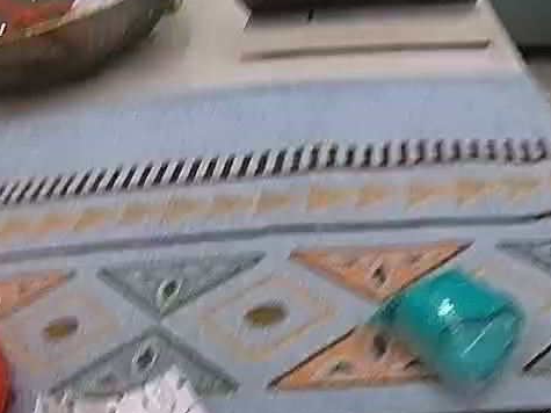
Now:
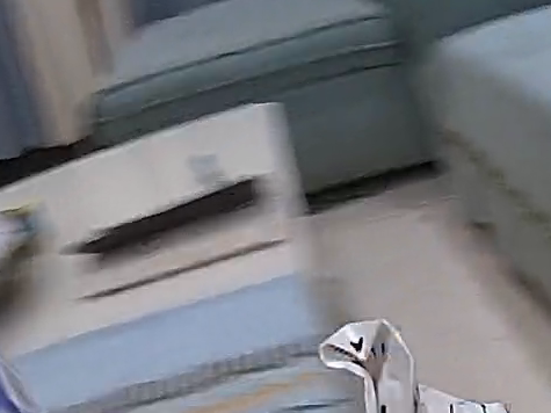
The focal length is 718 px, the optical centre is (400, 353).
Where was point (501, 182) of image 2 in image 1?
out of view
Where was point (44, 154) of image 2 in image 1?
out of view
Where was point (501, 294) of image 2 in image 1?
out of view
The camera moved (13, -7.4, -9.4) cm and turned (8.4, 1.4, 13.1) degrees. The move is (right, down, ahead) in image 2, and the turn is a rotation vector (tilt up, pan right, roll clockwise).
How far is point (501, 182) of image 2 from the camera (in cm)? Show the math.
Same point in image 1: out of view, so can't triangulate
Depth by eye ≈ 113.4 cm
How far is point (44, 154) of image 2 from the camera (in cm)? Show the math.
Same point in image 1: out of view, so can't triangulate
Depth by eye ≈ 233.1 cm
